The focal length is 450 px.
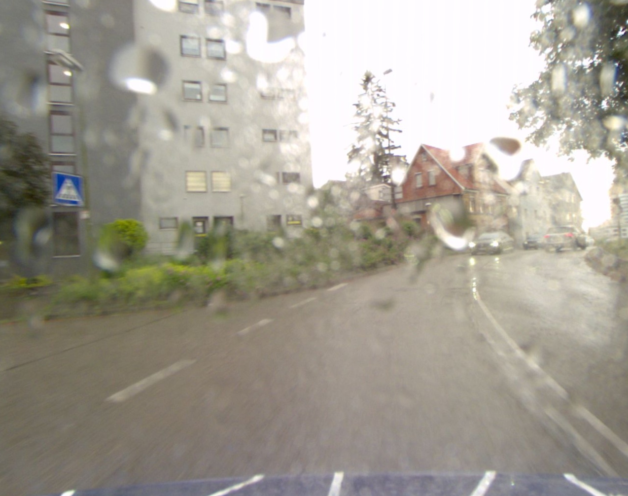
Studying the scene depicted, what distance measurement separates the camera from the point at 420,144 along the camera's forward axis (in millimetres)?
43273

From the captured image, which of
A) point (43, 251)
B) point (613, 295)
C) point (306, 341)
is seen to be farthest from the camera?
point (43, 251)

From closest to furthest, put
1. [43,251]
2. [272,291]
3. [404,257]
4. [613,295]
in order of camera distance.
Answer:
[613,295] < [272,291] < [404,257] < [43,251]

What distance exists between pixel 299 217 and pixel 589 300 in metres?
21.1

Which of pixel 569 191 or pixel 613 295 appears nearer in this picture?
pixel 613 295

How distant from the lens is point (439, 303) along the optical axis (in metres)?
10.4

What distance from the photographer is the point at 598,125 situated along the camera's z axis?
1472 centimetres

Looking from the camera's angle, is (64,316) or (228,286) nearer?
(64,316)

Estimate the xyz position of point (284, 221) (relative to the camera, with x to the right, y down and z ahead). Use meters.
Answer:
(-1.82, -1.68, 28.94)

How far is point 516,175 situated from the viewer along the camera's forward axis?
166 feet

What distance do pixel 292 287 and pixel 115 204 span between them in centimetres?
1637

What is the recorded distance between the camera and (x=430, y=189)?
43041 mm

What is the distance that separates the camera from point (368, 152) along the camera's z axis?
197 feet

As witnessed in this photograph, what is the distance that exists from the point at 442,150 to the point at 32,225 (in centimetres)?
3775

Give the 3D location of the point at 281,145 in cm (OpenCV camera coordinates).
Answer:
(-199, -661, 2908)

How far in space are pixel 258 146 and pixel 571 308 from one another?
22.8 m

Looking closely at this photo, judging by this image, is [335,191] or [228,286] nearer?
[228,286]

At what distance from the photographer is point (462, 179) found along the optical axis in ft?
136

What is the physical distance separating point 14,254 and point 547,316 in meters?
25.4

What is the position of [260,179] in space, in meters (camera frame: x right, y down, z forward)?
(-3.32, -4.29, 28.54)

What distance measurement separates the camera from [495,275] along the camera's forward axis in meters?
15.4

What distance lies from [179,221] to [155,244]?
1.88 metres

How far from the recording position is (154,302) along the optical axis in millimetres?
11252
